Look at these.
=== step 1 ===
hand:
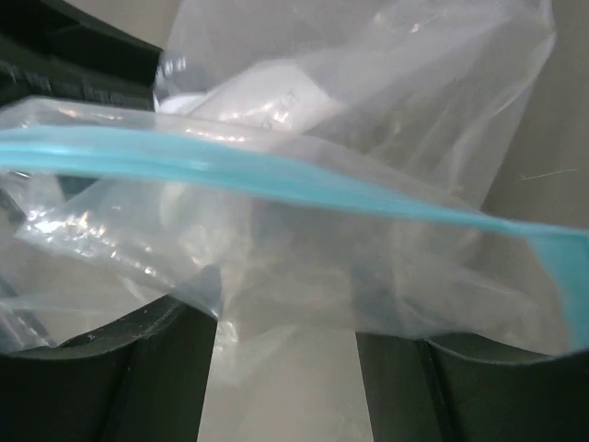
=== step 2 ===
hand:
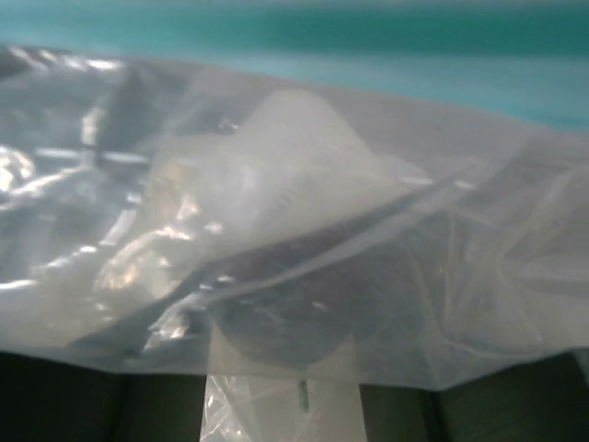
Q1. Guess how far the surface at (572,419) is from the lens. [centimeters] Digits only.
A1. 3.3

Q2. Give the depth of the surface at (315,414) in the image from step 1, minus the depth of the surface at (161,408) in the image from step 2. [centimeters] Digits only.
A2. 14.7

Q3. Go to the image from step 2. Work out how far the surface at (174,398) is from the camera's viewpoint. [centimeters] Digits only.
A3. 7.6

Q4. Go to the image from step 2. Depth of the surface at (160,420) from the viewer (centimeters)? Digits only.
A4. 6.8

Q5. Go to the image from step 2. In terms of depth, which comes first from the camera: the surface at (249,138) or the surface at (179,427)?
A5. surface at (179,427)

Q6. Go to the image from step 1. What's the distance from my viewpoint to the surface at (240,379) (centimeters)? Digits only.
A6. 24.5

